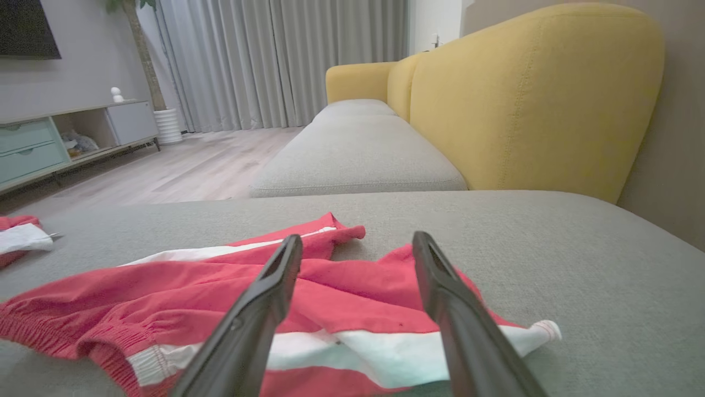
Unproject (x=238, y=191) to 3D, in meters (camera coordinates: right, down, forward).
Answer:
(-0.684, -0.179, 1.630)

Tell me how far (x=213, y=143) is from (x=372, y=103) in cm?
186.5

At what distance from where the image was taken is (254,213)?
41.8 cm

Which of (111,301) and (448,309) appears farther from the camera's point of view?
(111,301)

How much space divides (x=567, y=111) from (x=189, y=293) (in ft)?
2.203

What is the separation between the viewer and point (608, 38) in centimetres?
46.0

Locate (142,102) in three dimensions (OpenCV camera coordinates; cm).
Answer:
(-200.3, -112.4, 252.8)

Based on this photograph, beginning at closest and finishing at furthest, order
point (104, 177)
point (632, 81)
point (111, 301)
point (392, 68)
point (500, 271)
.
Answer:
point (111, 301) < point (500, 271) < point (632, 81) < point (104, 177) < point (392, 68)

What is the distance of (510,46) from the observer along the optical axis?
539 millimetres

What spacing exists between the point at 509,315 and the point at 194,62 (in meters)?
4.359

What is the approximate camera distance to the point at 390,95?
2334mm

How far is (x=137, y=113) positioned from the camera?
248.9 cm

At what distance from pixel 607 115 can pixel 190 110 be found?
170.51 inches

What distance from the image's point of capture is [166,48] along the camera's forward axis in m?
3.315

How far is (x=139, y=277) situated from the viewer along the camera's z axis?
227 mm

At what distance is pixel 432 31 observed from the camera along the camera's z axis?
216.7 cm

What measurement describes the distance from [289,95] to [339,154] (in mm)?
3244

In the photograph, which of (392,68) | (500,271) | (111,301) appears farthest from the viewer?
(392,68)

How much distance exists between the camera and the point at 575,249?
0.299 metres

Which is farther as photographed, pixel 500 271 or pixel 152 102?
pixel 152 102

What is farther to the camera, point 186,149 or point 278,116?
point 278,116

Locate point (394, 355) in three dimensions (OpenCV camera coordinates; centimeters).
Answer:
(2.5, 8.2, 16.4)

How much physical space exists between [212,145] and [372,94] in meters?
1.757
